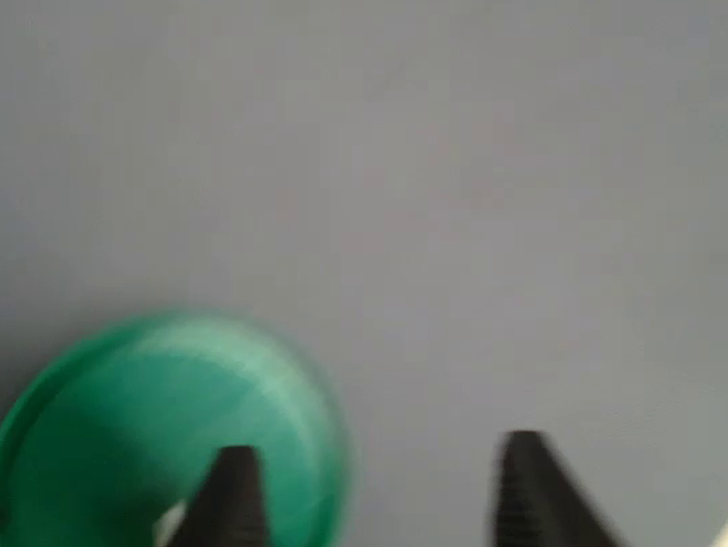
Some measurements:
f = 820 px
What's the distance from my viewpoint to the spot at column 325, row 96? 20.3 centimetres.
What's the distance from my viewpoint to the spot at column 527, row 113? 22.0 centimetres.
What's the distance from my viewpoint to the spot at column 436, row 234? 21.7 centimetres.
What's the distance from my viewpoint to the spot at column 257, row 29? 19.6 centimetres.
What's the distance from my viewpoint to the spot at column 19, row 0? 18.0 centimetres.
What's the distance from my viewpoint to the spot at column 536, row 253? 22.7 centimetres.
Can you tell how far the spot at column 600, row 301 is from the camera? 23.5 centimetres.
